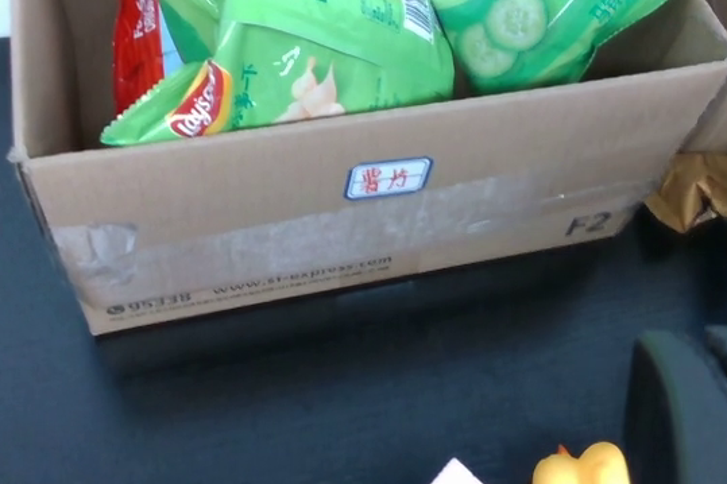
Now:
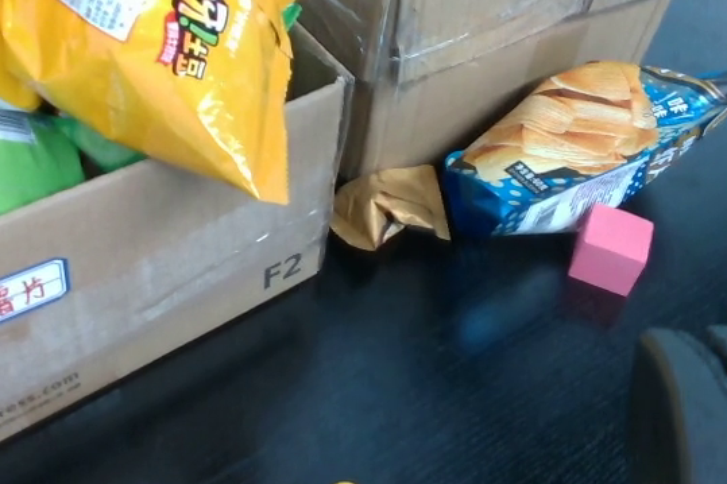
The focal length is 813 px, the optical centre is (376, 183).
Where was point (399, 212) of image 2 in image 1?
[719, 201]
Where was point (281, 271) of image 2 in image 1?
[586, 224]
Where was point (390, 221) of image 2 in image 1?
[705, 208]
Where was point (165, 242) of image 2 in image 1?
[512, 168]
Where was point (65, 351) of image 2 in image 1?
[394, 237]
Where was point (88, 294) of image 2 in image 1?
[435, 195]
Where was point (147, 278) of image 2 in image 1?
[483, 196]
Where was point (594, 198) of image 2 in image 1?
out of view
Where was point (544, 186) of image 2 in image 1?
out of view
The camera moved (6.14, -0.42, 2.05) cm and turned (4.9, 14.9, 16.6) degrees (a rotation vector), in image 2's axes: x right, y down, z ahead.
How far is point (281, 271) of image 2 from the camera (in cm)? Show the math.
Match in image 1: (586, 224)
Lens distortion: small
Corrected for the turn = (586, 224) rotated by (-4.9, -14.9, -16.6) degrees = (386, 261)
Parallax in x = 386 - 281 = 105 px
Pixels from centre = 386 - 376 = 10 px
Depth = (focal length * move right - pixels from centre * move ahead) / parallax = (813 * 6.14 - 10 * 2.05) / 105 = (4991.82 - 20.5) / 105 = 4971.32 / 105 = 47.3 cm
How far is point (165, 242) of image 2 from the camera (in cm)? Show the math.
Match in image 1: (512, 168)
Lens distortion: small
Corrected for the turn = (512, 168) rotated by (-4.9, -14.9, -16.6) degrees = (302, 229)
Parallax in x = 302 - 165 = 137 px
Pixels from centre = 302 - 376 = -74 px
Depth = (focal length * move right - pixels from centre * move ahead) / parallax = (813 * 6.14 - (-74) * 2.05) / 137 = (4991.82 - (-151.7)) / 137 = 5143.52 / 137 = 37.5 cm
